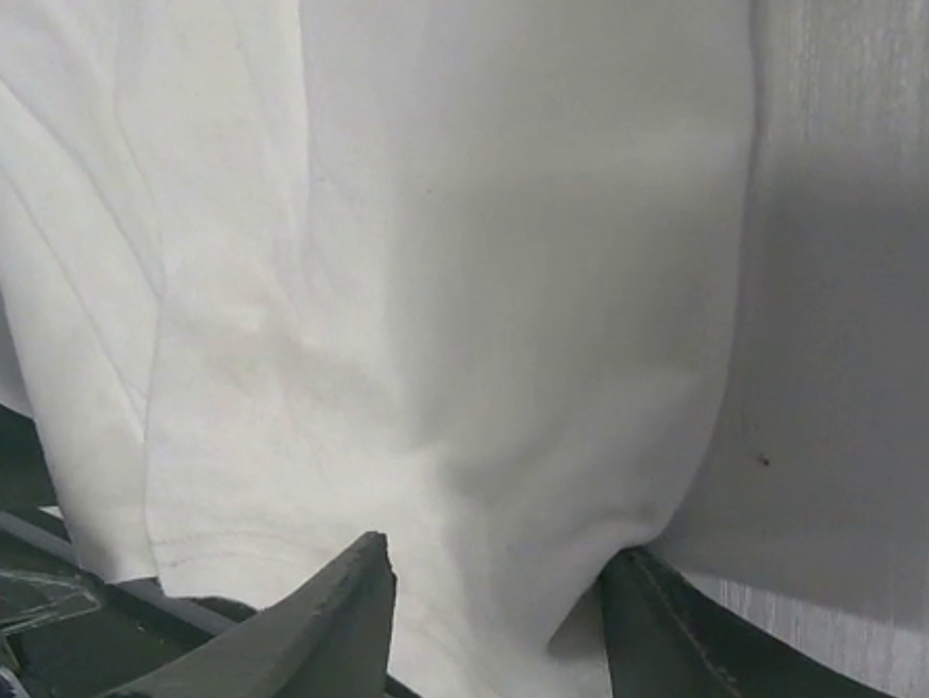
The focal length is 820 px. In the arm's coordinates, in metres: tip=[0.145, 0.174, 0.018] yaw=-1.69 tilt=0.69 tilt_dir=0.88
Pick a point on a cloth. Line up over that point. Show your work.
Cloth: pixel (363, 221)
Going straight down, the gripper lands at: (506, 540)
Gap right in the image: about -0.031 m
Gap up in the image: about 0.054 m
Image right, in the arm's axes = (cos(yaw), sin(yaw)) = (cos(-1.69), sin(-1.69)) = (-0.119, -0.993)
Image up, in the arm's axes = (-sin(yaw), cos(yaw)) = (0.993, -0.119)
Move = gap right * image right + gap up * image up = -0.031 * (-0.119, -0.993) + 0.054 * (0.993, -0.119) = (0.057, 0.024) m
Goal = tip + move = (0.145, 0.174) + (0.057, 0.024) = (0.202, 0.198) m
Length of the move = sqrt(0.057^2 + 0.024^2) = 0.062 m
Lined up to begin with (within 0.02 m)? 0.062 >= 0.02, so no
